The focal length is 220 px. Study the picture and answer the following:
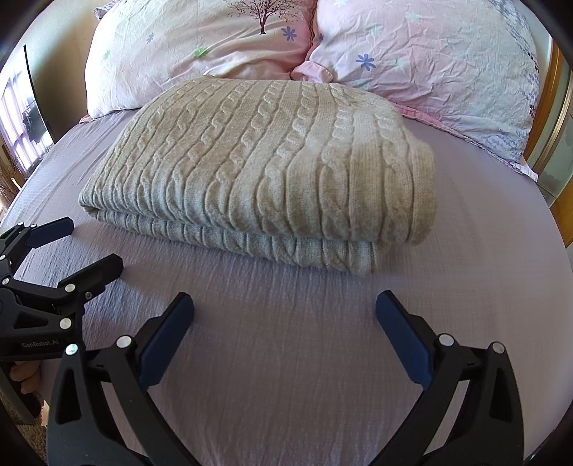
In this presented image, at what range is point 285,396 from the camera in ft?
0.28

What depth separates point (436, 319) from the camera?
0.340 ft

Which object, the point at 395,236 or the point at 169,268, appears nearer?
the point at 395,236

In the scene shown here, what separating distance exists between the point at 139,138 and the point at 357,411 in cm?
22.1

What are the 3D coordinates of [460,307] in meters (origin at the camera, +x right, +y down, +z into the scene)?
(0.116, 0.048, 0.106)

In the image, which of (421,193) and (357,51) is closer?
(421,193)

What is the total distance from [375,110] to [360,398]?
177 millimetres

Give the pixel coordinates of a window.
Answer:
(21, 118)

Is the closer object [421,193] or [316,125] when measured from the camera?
[421,193]

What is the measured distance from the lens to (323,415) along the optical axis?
3.12 inches

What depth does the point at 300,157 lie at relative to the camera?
94 millimetres

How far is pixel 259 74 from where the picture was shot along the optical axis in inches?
9.82

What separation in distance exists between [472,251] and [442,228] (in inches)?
1.40

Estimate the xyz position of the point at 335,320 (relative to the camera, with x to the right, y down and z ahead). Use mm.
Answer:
(26, 45, 108)

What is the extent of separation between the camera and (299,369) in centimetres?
9.4

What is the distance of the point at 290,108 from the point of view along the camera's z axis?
5.34 inches

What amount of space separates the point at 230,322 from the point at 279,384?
4.1 cm

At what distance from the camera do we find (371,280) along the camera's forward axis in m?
0.12
